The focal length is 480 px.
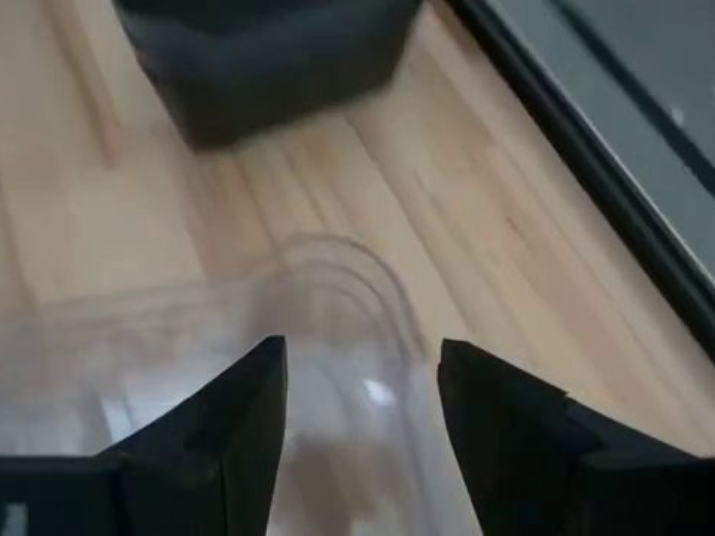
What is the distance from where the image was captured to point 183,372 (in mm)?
300

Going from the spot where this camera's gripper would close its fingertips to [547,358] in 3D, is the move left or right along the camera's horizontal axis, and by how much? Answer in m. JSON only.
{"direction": "right", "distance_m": 0.122}

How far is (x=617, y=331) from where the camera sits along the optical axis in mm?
341

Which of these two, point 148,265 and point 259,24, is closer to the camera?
point 259,24

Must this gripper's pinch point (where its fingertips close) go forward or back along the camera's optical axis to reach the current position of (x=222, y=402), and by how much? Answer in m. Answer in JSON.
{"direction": "back", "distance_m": 0.040}

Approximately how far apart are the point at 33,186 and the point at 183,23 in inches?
7.05

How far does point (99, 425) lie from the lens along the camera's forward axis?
284 mm

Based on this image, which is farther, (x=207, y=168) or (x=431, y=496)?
(x=207, y=168)

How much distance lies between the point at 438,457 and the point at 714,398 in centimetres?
18.9

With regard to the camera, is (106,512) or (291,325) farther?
(291,325)

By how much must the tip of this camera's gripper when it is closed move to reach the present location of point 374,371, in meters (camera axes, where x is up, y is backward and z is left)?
(-0.048, -0.203, -0.008)

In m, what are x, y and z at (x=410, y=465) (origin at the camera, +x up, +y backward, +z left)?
(-0.120, -0.295, -0.031)

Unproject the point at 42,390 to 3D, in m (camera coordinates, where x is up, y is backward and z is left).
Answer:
(-0.077, -0.287, 0.198)

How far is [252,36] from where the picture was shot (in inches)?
10.93

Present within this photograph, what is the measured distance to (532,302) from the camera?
1.120 feet

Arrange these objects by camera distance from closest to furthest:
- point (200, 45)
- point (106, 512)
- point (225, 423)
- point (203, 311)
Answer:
point (106, 512)
point (225, 423)
point (200, 45)
point (203, 311)

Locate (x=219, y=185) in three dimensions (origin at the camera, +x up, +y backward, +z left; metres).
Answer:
(0.061, -0.349, 0.102)

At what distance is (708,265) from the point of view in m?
0.364

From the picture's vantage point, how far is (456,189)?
36.7 cm

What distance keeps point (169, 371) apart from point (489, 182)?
0.266m

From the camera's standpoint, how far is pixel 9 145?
34.5 cm

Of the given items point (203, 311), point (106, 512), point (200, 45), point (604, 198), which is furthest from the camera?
point (604, 198)

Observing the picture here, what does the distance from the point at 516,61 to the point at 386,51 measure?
0.403ft

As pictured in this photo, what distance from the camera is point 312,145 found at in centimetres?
36.9

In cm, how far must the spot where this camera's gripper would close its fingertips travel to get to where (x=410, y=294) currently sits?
22.7

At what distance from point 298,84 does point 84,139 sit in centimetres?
17.1
